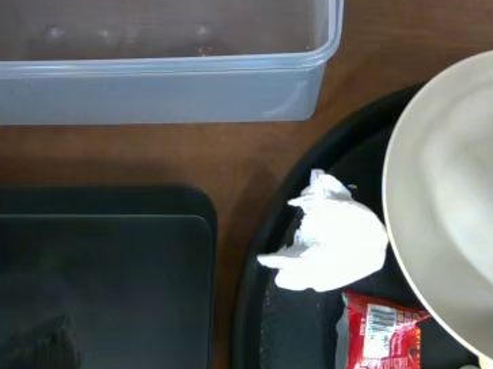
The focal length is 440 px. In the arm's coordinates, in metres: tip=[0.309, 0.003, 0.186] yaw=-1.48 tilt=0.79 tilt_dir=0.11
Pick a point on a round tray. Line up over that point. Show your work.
Round tray: pixel (283, 349)
Going straight down, the gripper lands at: (298, 339)
Error right in the image ≈ -0.010 m
Error up in the image ≈ -0.006 m
Image right, in the arm's axes = (cos(yaw), sin(yaw)) = (cos(-1.48), sin(-1.48)) = (0.091, -0.996)
Image up, in the arm's axes = (-sin(yaw), cos(yaw)) = (0.996, 0.091)
Move = error right · image right + error up · image up = -0.010 · (0.091, -0.996) + (-0.006) · (0.996, 0.091) = (-0.007, 0.009) m
New position = tip + move = (0.309, 0.003) + (-0.007, 0.009) = (0.302, 0.012) m
Length of the move = √((-0.007)² + 0.009²) = 0.011 m
Already lined up (within 0.02 m)? 0.011 < 0.02, so yes
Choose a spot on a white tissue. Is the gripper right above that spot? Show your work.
White tissue: pixel (337, 251)
Going straight down, the gripper lands at: (298, 339)
Error right in the image ≈ 0.022 m
Error up in the image ≈ 0.048 m
Image right, in the arm's axes = (cos(yaw), sin(yaw)) = (cos(-1.48), sin(-1.48)) = (0.091, -0.996)
Image up, in the arm's axes = (-sin(yaw), cos(yaw)) = (0.996, 0.091)
Move = error right · image right + error up · image up = 0.022 · (0.091, -0.996) + 0.048 · (0.996, 0.091) = (0.050, -0.018) m
New position = tip + move = (0.309, 0.003) + (0.050, -0.018) = (0.359, -0.015) m
Length of the move = √(0.050² + (-0.018)²) = 0.053 m
Lined up (within 0.02 m)? 0.053 ≥ 0.02, so no
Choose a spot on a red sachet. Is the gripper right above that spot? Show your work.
Red sachet: pixel (379, 331)
Going straight down, the gripper lands at: (298, 339)
Error right in the image ≈ 0.049 m
Error up in the image ≈ 0.005 m
Image right, in the arm's axes = (cos(yaw), sin(yaw)) = (cos(-1.48), sin(-1.48)) = (0.091, -0.996)
Image up, in the arm's axes = (-sin(yaw), cos(yaw)) = (0.996, 0.091)
Move = error right · image right + error up · image up = 0.049 · (0.091, -0.996) + 0.005 · (0.996, 0.091) = (0.009, -0.048) m
New position = tip + move = (0.309, 0.003) + (0.009, -0.048) = (0.318, -0.045) m
Length of the move = √(0.009² + (-0.048)²) = 0.049 m
Lined up (within 0.02 m)? 0.049 ≥ 0.02, so no
